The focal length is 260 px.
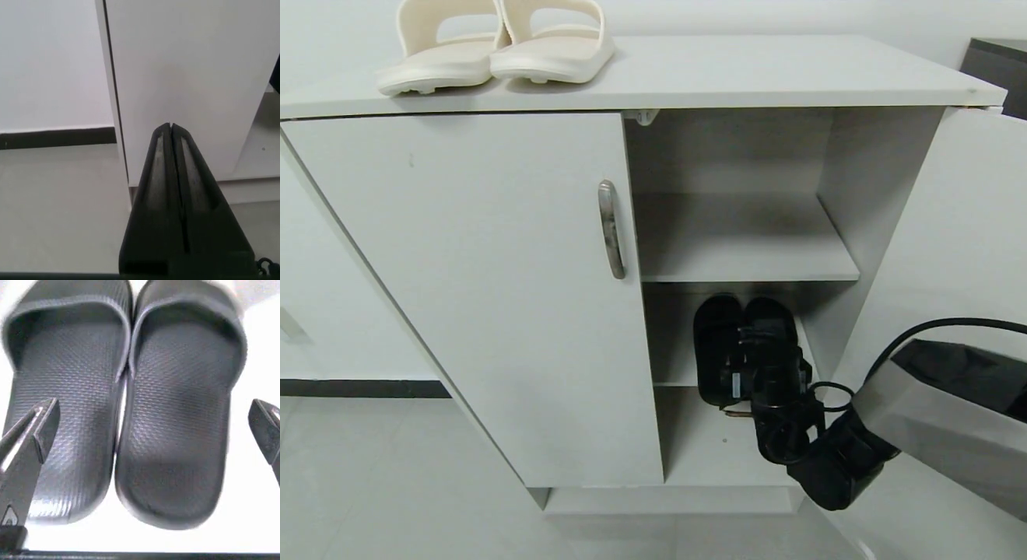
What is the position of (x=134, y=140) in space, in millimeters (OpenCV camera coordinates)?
(-10, 0, 408)

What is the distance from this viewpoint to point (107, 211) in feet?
1.991

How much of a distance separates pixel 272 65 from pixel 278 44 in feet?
0.096

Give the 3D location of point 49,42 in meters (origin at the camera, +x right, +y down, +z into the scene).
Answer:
(-0.183, -0.199, 0.521)

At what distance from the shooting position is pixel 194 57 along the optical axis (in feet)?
1.009

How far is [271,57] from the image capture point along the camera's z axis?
31.2 centimetres

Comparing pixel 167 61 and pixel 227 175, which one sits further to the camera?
pixel 227 175

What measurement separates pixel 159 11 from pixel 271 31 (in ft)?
0.436

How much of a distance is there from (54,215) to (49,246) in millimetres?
70

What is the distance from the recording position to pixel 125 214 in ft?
1.969

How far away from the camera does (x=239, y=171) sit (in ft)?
1.729

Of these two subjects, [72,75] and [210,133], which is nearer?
[210,133]

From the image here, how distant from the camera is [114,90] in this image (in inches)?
13.14

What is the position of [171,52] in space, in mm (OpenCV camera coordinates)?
(37, -104, 300)

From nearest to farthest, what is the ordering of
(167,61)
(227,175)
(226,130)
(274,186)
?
(167,61), (226,130), (227,175), (274,186)

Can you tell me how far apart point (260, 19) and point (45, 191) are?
58.7 cm

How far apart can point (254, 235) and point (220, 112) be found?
357 millimetres

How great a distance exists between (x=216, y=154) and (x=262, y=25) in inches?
9.09

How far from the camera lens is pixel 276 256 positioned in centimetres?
54.0

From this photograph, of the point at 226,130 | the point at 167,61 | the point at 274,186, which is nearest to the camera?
the point at 167,61

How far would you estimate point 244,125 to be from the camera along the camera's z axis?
0.401m

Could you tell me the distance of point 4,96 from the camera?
1.994 ft

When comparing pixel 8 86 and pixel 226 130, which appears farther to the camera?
pixel 8 86
